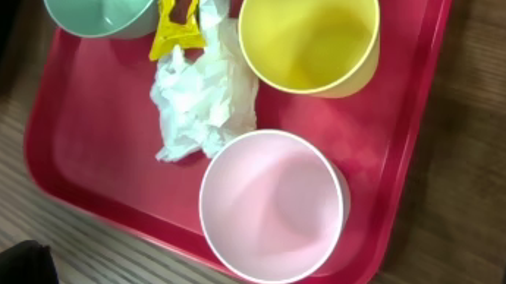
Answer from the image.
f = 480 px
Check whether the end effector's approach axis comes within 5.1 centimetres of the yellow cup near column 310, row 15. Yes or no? Yes
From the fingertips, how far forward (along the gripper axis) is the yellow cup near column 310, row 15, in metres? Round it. About 0.22 metres, forward only.
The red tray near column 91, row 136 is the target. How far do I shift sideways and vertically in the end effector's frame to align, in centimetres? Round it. Move 15 centimetres left and 12 centimetres down.
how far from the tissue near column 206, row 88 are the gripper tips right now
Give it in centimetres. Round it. My estimate: 21 centimetres.
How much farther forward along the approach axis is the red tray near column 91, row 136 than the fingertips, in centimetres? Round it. 26 centimetres more.
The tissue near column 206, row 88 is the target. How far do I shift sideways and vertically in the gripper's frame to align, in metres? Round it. Go 0.04 metres left and 0.05 metres down.
